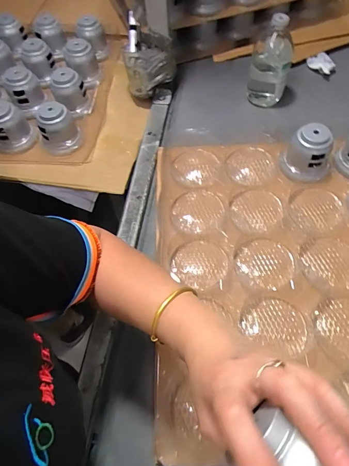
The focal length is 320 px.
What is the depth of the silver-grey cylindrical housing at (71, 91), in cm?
69.2
